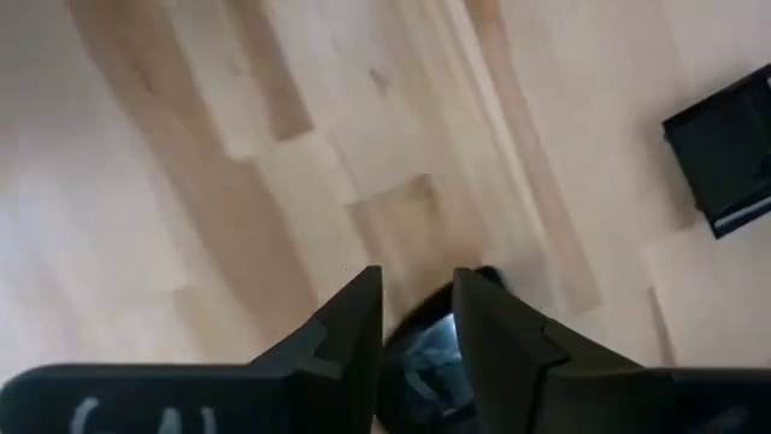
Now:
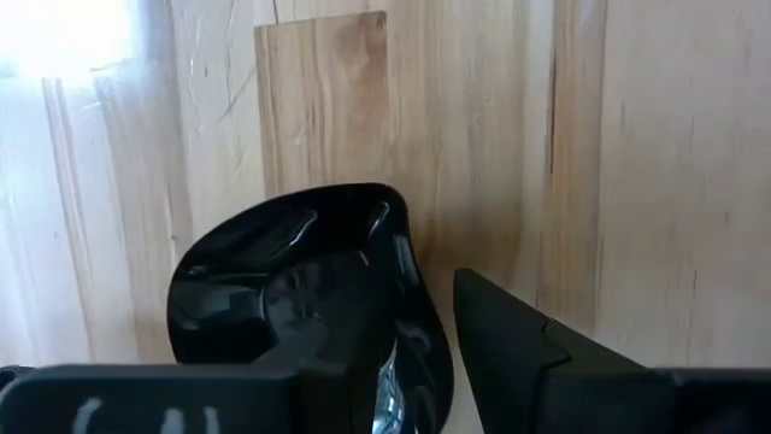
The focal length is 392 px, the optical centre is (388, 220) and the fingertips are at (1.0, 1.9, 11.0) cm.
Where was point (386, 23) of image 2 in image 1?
[430, 179]
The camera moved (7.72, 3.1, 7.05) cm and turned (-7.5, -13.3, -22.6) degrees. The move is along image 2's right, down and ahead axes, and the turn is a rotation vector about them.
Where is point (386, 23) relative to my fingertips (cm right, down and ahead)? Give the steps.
Match in image 1: (430, 179)
Lens distortion: small
Corrected for the turn = (430, 179) rotated by (7.5, 13.3, 22.6) degrees = (550, 163)
Parallax in x = 550 - 386 = 164 px
Pixels from centre = 550 - 388 = 162 px
Depth = (focal length × move right - pixels from centre × move ahead) / parallax = (392 × 7.72 - 162 × 7.05) / 164 = (3026.24 - 1142.1) / 164 = 1884.14 / 164 = 11.5 cm
Right of the camera = (x - centre x) × depth / focal length = (386 - 388) × 11.5 / 392 = -0.1 cm
Down from the camera = (y - centre y) × depth / focal length = (23 - 220) × 11.5 / 392 = -5.8 cm
From the fingertips = (right, down, depth) - fingertips = (-0.1, -5.8, 11.5) - (1.0, 1.9, 11.0) = (-1.1, -7.7, 0.5) cm
Would the fingertips close on that exact spot? no
